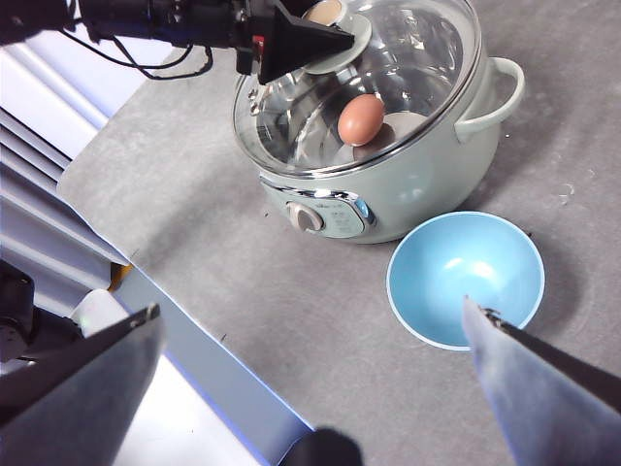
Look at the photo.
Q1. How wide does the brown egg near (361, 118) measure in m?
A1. 0.042m.

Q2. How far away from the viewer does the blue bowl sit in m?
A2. 0.390m.

